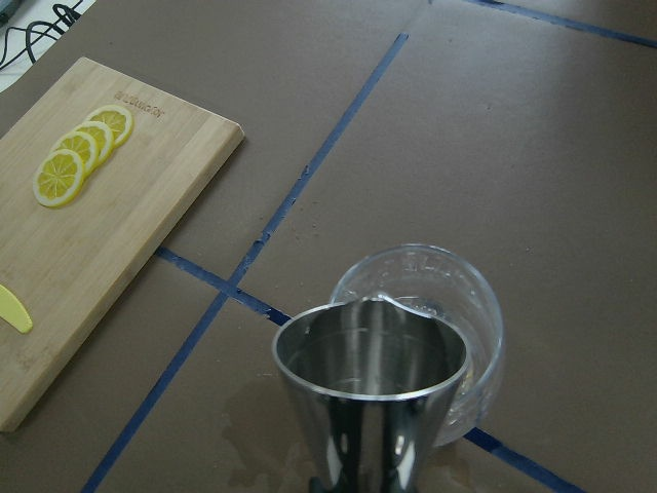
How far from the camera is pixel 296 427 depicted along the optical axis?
0.353 metres

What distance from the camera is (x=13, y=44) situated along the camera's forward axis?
0.776 m

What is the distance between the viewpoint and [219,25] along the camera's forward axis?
1.818 feet

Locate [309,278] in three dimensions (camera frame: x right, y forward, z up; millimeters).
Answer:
(-16, 401, -25)

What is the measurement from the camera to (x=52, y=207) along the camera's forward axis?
45.7cm

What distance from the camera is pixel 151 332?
15.92 inches

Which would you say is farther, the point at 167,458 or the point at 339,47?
the point at 339,47

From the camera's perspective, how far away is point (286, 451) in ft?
1.139

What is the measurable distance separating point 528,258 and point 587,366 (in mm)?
89

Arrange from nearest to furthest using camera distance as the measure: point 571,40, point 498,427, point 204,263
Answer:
point 498,427, point 204,263, point 571,40

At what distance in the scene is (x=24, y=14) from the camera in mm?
807

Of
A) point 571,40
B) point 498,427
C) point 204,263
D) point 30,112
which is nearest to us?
point 498,427

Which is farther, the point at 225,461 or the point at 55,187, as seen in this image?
the point at 55,187

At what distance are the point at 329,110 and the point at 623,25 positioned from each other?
295 mm

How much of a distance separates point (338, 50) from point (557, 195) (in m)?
0.268

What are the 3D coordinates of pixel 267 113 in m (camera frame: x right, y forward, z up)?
(-0.063, 0.485, 0.138)

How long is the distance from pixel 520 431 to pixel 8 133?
57.1 cm

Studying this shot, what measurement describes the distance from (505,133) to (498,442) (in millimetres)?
261

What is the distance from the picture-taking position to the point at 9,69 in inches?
29.36

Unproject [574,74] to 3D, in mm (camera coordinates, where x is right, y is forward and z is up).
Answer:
(228, 442, 162)

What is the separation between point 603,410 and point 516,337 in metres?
0.071

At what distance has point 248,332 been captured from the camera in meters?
0.390

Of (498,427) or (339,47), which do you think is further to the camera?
(339,47)
